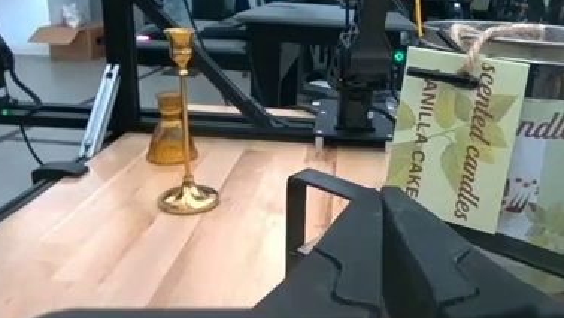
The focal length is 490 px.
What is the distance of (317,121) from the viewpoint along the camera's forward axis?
786 mm

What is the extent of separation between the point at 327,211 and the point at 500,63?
427 millimetres

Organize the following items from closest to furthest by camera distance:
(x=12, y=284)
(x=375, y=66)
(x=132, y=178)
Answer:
(x=12, y=284)
(x=132, y=178)
(x=375, y=66)

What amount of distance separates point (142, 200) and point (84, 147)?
0.187 meters

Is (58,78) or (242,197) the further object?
(58,78)

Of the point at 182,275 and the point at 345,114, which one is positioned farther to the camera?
the point at 345,114

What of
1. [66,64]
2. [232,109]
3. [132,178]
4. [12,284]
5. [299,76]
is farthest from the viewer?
[66,64]

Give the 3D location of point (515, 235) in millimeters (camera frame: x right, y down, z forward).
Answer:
(73, 24, 147)

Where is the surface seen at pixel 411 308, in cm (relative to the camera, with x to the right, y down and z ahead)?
(2.1, 2.4, 7.8)

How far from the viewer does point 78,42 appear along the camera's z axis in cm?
496.9

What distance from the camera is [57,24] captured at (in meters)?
5.131

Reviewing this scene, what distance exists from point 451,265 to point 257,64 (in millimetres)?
1205

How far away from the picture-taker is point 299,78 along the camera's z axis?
133.7 cm

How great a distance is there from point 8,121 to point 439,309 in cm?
89.4

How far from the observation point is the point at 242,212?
1.804 feet

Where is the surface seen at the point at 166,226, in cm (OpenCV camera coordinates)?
(-11.7, 6.8, 52.2)

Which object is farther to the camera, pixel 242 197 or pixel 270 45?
pixel 270 45

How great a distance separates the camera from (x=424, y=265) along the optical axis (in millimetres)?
70

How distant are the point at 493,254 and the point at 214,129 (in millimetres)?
669

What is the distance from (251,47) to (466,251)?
3.886ft

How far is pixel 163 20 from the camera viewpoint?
72.5cm

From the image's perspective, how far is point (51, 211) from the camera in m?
0.550

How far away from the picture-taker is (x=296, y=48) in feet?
4.196
